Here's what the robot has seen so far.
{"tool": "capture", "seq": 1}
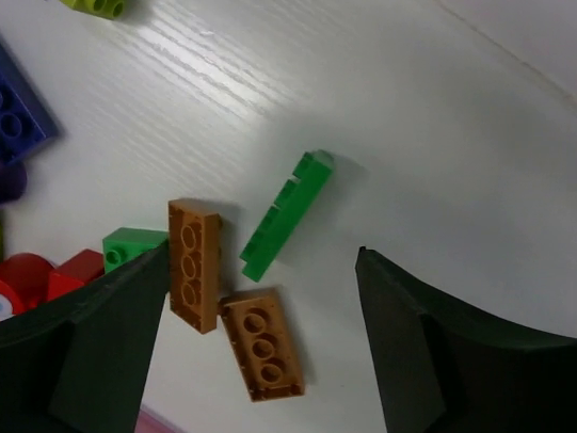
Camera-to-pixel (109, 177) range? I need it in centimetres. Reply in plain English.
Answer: It's 22.2 centimeters away.
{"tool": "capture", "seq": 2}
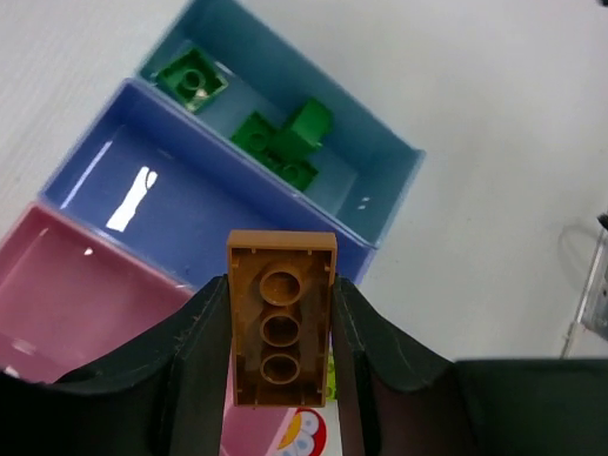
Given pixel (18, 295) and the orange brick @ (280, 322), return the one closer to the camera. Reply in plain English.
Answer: Going with the orange brick @ (280, 322).
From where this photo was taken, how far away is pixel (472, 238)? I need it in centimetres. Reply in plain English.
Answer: Estimated at 40.7 centimeters.
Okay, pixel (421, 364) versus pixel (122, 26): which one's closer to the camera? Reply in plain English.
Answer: Pixel (421, 364) is the nearer one.
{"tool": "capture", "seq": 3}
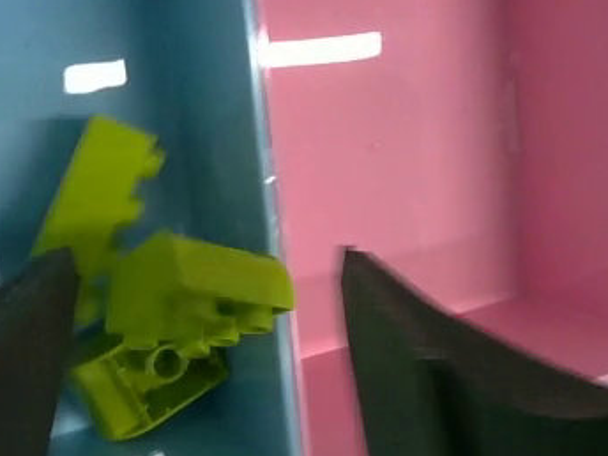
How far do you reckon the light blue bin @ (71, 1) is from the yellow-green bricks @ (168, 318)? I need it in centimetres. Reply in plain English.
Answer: I get 11.1 centimeters.
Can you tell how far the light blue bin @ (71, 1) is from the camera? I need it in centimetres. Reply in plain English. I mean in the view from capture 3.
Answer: The depth is 21.4 centimeters.
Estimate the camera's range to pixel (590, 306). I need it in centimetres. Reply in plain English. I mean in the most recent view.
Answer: Depth: 29.2 centimeters.
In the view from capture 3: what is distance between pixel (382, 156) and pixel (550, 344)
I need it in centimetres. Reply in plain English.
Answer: They're about 9.5 centimeters apart.
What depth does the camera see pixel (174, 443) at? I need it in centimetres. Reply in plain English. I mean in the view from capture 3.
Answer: Depth: 23.0 centimeters.
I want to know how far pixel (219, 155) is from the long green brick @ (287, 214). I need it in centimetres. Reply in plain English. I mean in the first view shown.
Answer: Around 5.4 centimeters, point to point.
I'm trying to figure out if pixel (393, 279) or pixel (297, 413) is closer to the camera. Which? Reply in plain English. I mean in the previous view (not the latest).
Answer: Pixel (297, 413) is in front.
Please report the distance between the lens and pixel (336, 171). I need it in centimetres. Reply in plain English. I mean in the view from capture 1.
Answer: I'd estimate 20.6 centimeters.
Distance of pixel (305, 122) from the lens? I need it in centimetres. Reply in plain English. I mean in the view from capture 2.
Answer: The depth is 29.2 centimeters.
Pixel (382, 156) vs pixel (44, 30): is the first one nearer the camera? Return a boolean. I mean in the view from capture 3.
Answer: false
